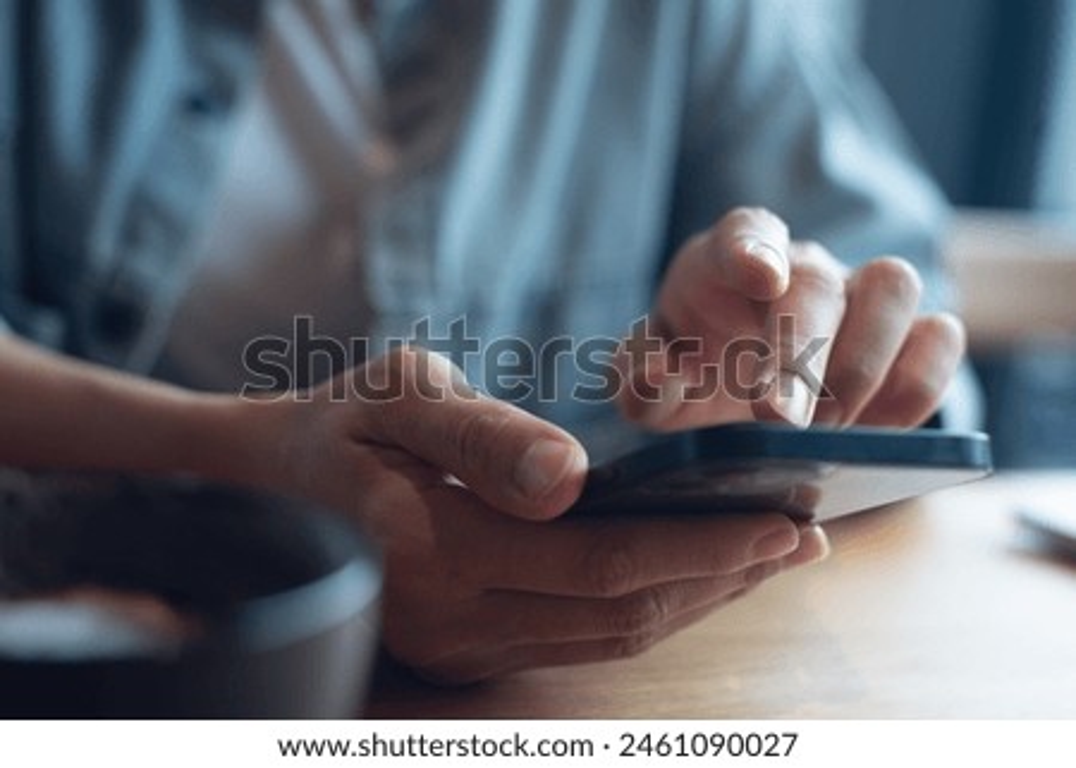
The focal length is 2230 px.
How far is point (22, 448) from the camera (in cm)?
90.4
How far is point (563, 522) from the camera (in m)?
0.722
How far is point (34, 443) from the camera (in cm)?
90.3
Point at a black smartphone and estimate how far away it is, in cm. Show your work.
Position in the image: (783, 472)
Opposite edges: (587, 482), (988, 458)
Apparent size = √((988 − 587)² + (482 − 458)²) = 402 px
Actual size ≈ 11.5 cm
Depth = focal length × actual size / apparent size = 2230 × 11.5 / 402 = 63.8 cm
